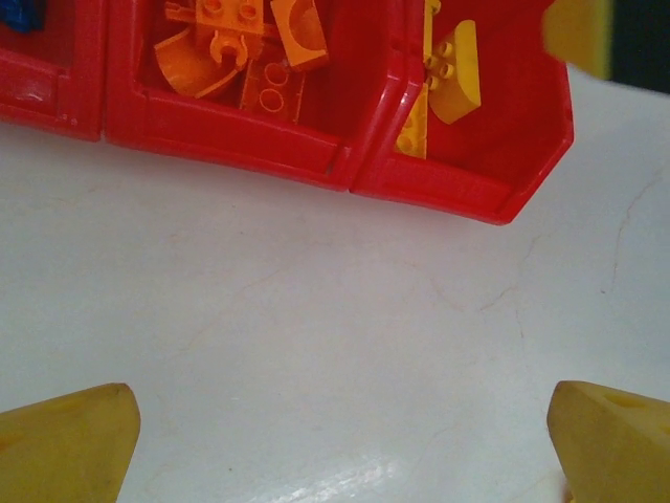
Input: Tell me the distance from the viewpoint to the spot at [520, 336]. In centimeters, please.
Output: Close to 30.5 cm.
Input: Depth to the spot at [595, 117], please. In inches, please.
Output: Maybe 15.3 in.
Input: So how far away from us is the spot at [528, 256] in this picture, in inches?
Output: Depth: 12.6 in.
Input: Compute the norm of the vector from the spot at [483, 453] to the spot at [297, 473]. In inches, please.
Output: They're about 5.2 in apart.
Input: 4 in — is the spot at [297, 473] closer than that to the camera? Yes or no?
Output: no
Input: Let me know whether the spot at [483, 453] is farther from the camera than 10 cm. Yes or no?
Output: yes
